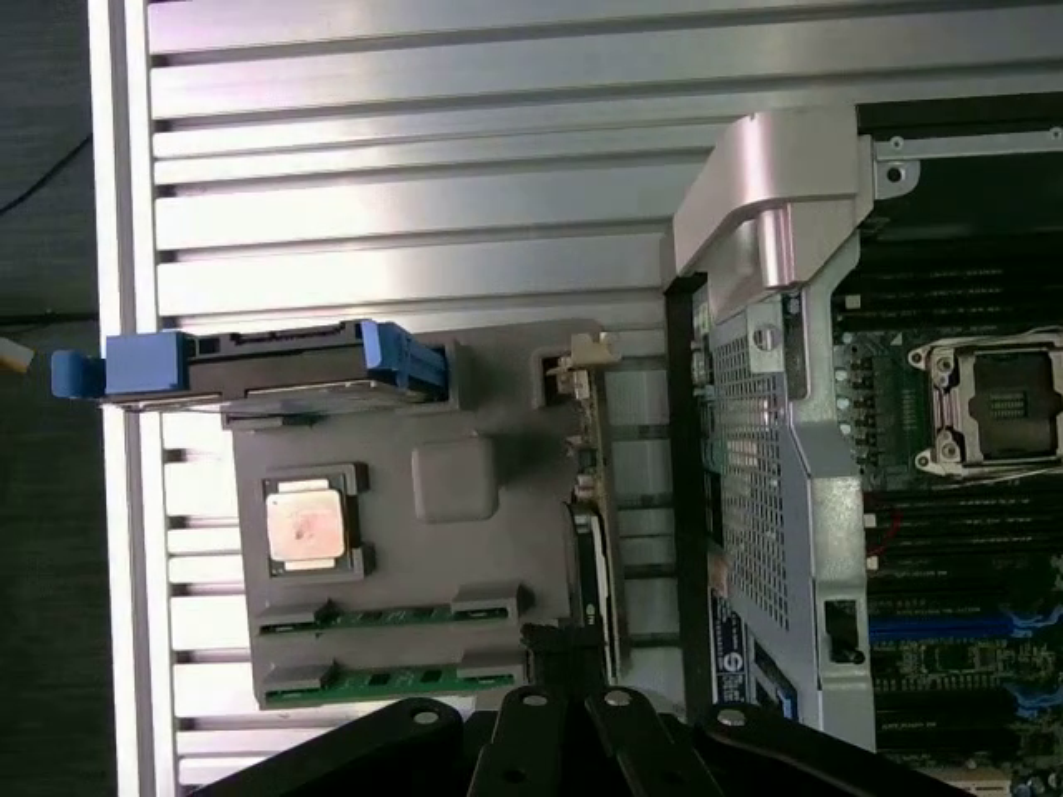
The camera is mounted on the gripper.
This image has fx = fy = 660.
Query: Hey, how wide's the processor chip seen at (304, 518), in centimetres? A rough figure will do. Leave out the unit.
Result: 4
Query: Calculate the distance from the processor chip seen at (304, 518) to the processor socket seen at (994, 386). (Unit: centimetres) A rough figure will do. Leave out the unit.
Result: 38
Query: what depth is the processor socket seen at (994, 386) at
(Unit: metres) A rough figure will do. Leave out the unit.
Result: 0.35
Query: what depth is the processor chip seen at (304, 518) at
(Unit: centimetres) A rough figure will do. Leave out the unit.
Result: 36
